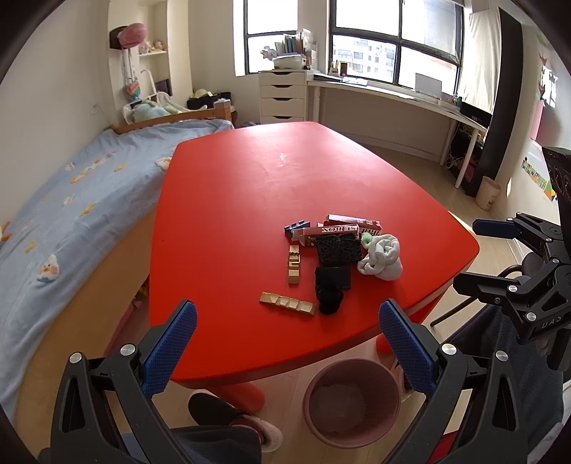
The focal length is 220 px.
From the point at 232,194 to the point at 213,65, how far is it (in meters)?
2.220

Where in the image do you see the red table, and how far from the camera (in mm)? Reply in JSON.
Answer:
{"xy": [250, 186], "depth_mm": 397}

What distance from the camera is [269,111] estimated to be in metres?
1.414

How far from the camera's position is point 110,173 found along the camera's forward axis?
675 mm

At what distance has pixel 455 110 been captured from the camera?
4.262 ft

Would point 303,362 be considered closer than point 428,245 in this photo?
Yes

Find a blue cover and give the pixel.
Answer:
(71, 200)

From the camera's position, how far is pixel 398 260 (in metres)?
0.227

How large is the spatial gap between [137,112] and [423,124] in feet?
7.866

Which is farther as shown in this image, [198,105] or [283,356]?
[198,105]

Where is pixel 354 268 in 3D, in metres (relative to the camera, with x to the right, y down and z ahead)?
(0.081, 0.033, 0.259)

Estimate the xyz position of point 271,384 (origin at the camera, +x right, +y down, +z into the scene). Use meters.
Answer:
(-0.050, 0.416, 0.545)

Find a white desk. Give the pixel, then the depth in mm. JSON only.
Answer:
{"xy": [393, 96], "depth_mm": 1113}

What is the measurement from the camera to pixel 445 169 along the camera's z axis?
5.414 feet

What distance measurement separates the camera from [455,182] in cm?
139.4

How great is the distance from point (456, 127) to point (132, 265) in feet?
8.285

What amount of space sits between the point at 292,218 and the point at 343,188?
5.25 inches

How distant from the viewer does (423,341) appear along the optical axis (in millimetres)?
69

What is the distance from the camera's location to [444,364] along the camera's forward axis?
56mm

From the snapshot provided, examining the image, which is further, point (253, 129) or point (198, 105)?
point (198, 105)

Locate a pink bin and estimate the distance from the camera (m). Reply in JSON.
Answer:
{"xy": [352, 403], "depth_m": 0.472}
